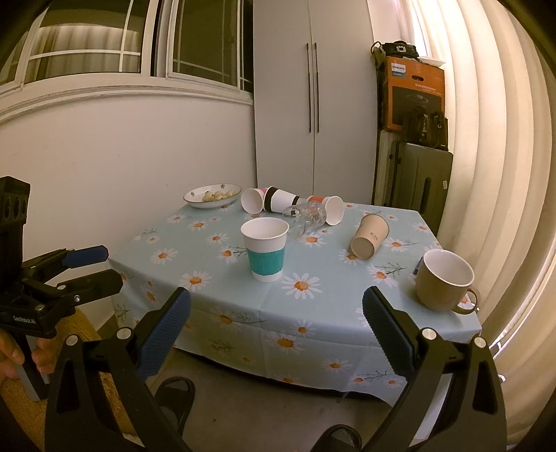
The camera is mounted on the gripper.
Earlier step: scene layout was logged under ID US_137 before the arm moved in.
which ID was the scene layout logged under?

Logged under US_137

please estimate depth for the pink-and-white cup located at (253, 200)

It's 600 millimeters away.

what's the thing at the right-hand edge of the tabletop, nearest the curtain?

It's a brownish-grey mug with a handle.

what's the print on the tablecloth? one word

Floral

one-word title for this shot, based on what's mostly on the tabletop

Cups

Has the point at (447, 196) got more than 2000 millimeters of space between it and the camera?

Nope.

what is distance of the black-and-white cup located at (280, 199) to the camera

About 574 millimeters from the camera.

